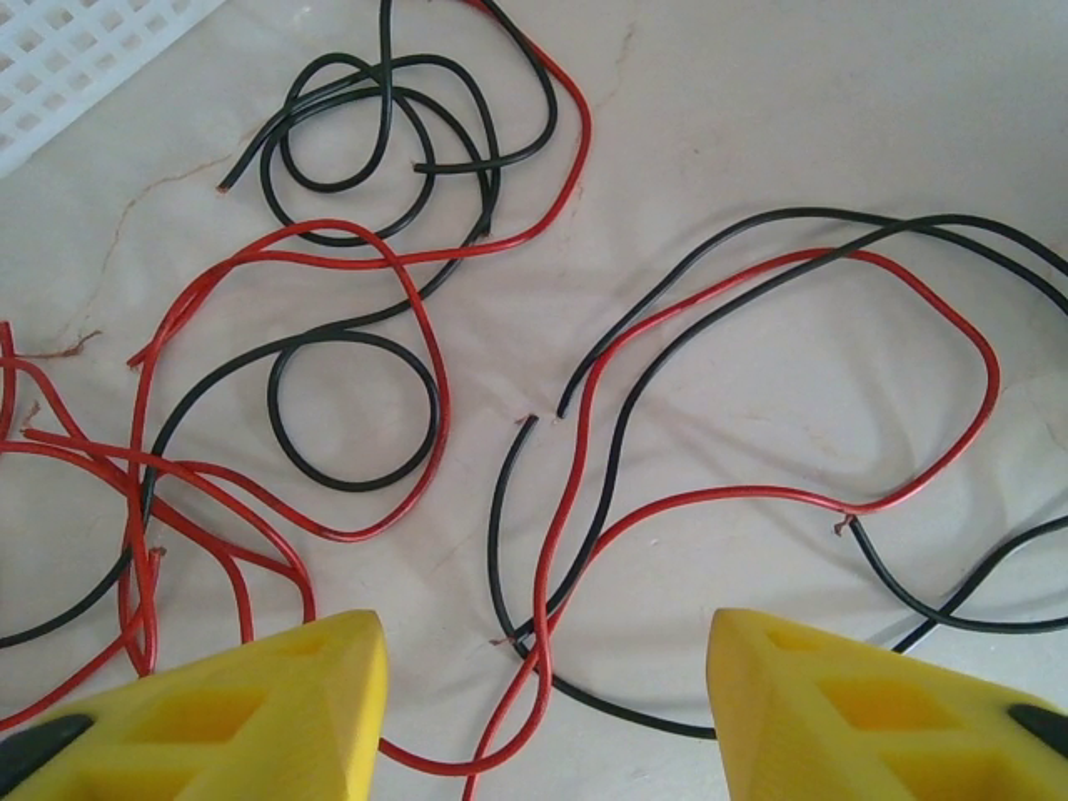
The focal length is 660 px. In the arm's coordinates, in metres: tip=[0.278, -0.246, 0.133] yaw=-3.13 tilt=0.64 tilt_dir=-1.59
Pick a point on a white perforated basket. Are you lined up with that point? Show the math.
White perforated basket: at (69, 50)
Going straight down, the gripper lands at: (539, 582)
Gap right in the picture: about -0.141 m
Gap up in the picture: about 0.161 m
Picture right, in the arm's axes = (cos(yaw), sin(yaw)) = (cos(-3.13), sin(-3.13)) = (-1.000, -0.012)
Picture up, in the arm's axes = (-sin(yaw), cos(yaw)) = (0.012, -1.000)
Move = gap right * picture right + gap up * picture up = -0.141 * (-1.000, -0.012) + 0.161 * (0.012, -1.000) = (0.143, -0.159) m
Target = tip + move = (0.278, -0.246) + (0.143, -0.159) = (0.421, -0.405) m
Length of the move = sqrt(0.143^2 + (-0.159)^2) = 0.214 m
Lined up (within 0.02 m)? 0.214 >= 0.02, so no
